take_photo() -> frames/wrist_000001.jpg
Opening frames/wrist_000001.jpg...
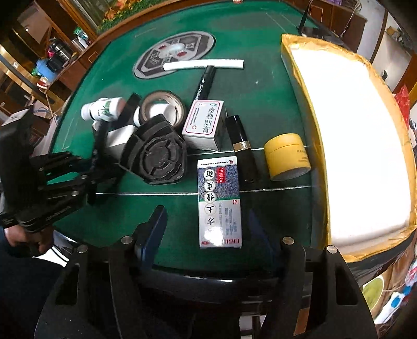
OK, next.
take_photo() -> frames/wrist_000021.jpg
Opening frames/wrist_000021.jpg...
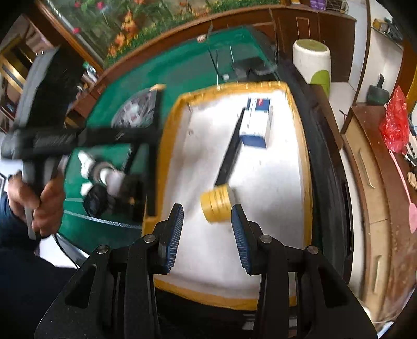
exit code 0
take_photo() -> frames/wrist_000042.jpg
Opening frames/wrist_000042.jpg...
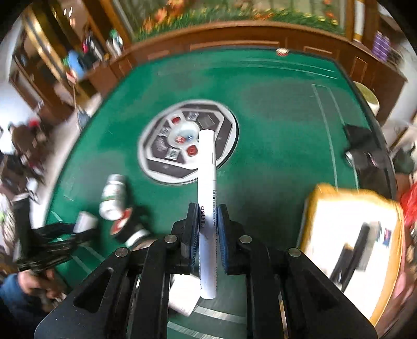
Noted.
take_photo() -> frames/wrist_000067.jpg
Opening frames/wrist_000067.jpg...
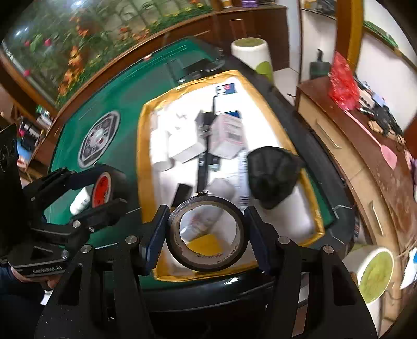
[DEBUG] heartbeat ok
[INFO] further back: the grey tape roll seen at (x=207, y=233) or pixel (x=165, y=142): Pixel (x=165, y=142).
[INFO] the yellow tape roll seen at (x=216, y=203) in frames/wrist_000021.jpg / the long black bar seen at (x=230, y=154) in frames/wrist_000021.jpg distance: 80 mm.
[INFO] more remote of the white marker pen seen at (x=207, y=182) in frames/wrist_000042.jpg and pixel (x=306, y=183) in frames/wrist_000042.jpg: Pixel (x=306, y=183) in frames/wrist_000042.jpg.
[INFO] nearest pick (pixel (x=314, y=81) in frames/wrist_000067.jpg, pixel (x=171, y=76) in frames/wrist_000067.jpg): Pixel (x=171, y=76) in frames/wrist_000067.jpg.
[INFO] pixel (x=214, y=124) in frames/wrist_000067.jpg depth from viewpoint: 218 mm.
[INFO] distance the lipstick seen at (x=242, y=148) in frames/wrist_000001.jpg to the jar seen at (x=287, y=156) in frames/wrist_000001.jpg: 48 mm.
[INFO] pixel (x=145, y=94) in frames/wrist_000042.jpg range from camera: 398 mm.
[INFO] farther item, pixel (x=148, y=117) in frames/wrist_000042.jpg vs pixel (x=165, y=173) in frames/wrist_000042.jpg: Pixel (x=148, y=117) in frames/wrist_000042.jpg.
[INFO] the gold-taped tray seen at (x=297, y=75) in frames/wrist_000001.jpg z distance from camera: 135 mm.
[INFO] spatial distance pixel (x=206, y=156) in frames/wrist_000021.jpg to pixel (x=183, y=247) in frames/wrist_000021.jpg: 139 mm.
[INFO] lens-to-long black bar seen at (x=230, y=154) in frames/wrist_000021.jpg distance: 224 mm.
